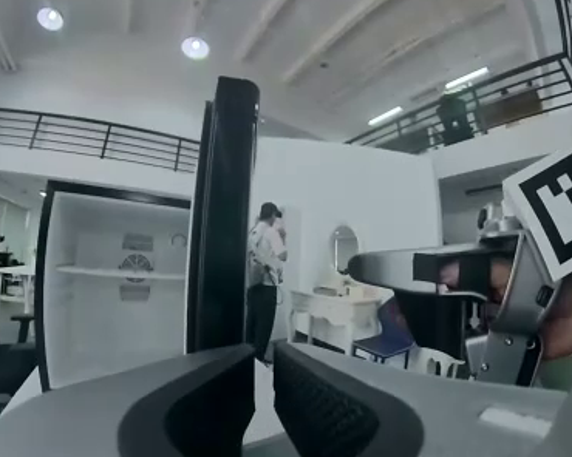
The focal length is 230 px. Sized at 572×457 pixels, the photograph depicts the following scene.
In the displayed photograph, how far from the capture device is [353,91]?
6.324 meters

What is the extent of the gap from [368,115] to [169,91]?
6.090 m

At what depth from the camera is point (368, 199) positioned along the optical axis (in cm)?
249.7

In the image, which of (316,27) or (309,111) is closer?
(316,27)

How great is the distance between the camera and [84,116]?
360.6 centimetres

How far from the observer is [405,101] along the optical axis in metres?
6.090

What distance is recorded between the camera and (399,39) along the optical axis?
4.462 meters

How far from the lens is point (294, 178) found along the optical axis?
11.663 feet

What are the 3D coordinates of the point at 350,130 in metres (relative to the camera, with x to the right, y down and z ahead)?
(2.273, -3.429, 7.734)

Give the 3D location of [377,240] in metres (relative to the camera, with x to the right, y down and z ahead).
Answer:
(0.956, 0.121, 2.361)

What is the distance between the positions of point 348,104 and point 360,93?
62.2cm

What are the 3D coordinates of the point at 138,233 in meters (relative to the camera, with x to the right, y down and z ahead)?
(-0.426, 0.017, 0.603)

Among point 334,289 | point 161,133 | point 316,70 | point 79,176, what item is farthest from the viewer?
point 316,70

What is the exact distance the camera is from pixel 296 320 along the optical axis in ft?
9.223

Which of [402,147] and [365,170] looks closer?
[365,170]

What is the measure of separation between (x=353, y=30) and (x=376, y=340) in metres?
6.221

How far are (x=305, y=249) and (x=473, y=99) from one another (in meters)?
3.608

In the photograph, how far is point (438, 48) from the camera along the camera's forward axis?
14.506 ft

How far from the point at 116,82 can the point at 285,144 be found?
413.9 centimetres

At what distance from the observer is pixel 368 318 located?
212.7 centimetres

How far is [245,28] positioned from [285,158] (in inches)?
147.74

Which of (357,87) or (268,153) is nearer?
(268,153)

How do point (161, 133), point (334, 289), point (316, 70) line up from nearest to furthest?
point (334, 289), point (161, 133), point (316, 70)
